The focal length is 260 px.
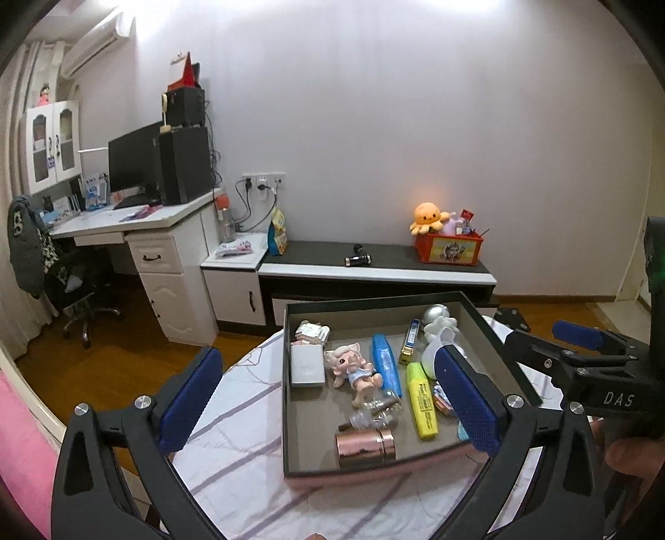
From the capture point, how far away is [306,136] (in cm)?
116.9

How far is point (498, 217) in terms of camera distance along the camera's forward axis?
1280 millimetres

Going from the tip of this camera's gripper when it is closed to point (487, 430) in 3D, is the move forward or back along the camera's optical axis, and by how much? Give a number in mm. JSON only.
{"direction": "back", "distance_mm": 72}

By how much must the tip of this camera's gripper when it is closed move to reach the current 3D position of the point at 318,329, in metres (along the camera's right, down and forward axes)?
(-0.010, 0.041, 0.214)

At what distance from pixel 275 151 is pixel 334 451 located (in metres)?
1.321

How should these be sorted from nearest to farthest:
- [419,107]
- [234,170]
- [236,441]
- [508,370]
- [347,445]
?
[347,445], [236,441], [508,370], [419,107], [234,170]

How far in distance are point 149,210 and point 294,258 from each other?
78.0 cm

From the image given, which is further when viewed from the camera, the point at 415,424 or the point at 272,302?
the point at 272,302

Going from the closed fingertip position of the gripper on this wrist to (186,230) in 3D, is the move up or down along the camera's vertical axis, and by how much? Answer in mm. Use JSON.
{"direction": "up", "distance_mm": 224}

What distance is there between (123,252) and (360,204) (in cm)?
188.8

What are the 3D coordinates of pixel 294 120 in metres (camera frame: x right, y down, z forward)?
(-0.164, -0.773, 1.127)

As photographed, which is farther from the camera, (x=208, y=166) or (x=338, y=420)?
(x=208, y=166)

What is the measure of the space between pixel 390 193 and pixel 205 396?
1.348 meters

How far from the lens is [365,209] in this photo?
1.342 m

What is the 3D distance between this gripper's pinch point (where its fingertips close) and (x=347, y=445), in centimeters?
13.0

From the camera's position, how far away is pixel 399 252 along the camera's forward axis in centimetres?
132.7

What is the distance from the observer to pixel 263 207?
4.454 feet

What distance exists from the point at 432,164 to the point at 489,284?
687 millimetres

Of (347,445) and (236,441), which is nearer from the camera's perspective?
(347,445)

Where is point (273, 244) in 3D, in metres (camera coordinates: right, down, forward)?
(-0.267, -0.146, 1.267)

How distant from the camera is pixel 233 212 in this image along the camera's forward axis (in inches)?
54.39

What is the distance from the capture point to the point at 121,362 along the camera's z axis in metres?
1.051

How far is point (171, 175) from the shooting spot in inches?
37.99

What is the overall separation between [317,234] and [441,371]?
53.63 inches

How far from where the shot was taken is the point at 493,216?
1.280 metres

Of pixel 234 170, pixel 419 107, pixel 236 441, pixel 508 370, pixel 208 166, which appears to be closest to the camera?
pixel 236 441

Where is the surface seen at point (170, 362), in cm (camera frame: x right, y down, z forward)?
(-82.4, 47.1, 111.8)
